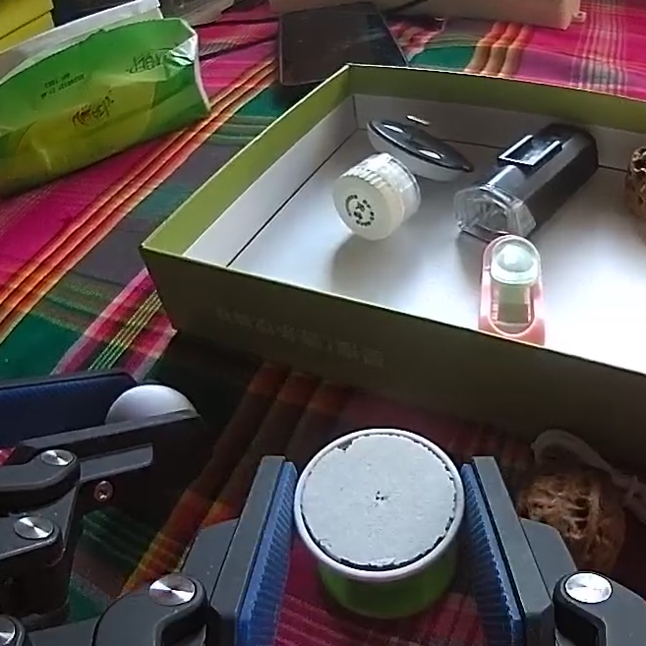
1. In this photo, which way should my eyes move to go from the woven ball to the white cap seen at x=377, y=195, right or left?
left
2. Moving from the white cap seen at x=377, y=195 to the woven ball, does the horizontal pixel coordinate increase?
yes
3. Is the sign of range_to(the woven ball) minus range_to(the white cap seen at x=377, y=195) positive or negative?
negative
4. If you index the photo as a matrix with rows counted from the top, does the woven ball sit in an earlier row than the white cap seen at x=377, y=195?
no
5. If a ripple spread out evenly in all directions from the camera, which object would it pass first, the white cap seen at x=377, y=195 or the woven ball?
the woven ball
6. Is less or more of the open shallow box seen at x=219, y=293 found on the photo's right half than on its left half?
less
